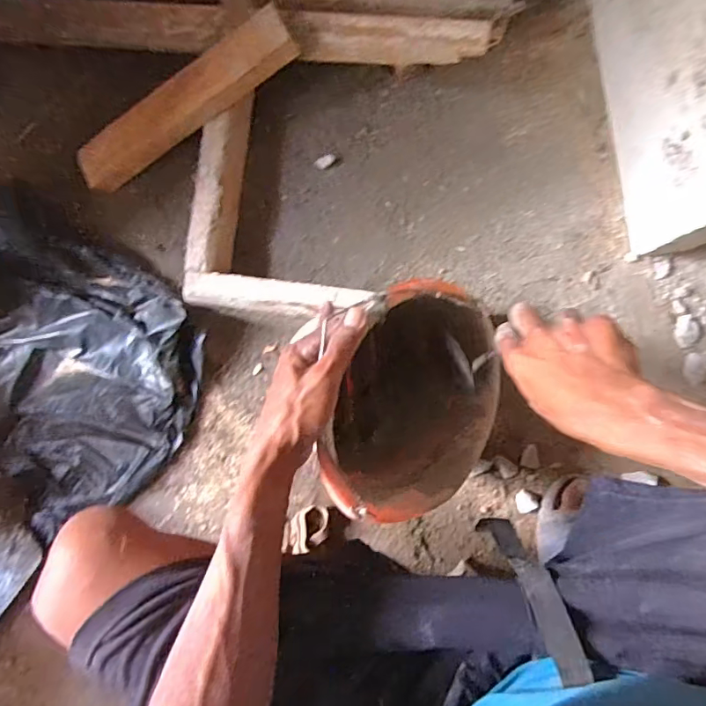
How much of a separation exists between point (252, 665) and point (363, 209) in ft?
1.82

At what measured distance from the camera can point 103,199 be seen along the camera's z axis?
2.160ft

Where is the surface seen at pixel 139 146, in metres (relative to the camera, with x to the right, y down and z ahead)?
(-0.278, -0.269, 0.646)

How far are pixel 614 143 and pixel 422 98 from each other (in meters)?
0.28

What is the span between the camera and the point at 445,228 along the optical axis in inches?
27.34

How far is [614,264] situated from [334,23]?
485mm

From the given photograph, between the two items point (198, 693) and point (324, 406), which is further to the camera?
point (324, 406)

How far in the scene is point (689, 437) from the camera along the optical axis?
31.1 centimetres

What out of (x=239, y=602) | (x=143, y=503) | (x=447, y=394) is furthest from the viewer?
(x=143, y=503)

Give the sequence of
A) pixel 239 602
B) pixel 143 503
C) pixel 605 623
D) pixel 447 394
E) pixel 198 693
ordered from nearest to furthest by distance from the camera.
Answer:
pixel 198 693, pixel 239 602, pixel 605 623, pixel 447 394, pixel 143 503

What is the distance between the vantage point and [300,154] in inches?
27.35

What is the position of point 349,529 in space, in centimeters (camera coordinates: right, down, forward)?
(-0.4, 23.2, 65.2)

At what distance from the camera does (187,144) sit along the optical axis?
2.247 feet

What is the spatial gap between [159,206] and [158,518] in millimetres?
425

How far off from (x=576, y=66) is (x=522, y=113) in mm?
112

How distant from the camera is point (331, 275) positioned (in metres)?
0.68

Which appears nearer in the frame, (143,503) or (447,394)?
(447,394)

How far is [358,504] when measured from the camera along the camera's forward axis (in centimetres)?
46.2

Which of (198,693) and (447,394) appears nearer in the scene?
(198,693)

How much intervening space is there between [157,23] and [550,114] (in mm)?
553

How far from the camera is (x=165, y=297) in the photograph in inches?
26.31

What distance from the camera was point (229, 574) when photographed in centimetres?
33.6

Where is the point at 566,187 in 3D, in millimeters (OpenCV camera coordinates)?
(298, -232, 693)
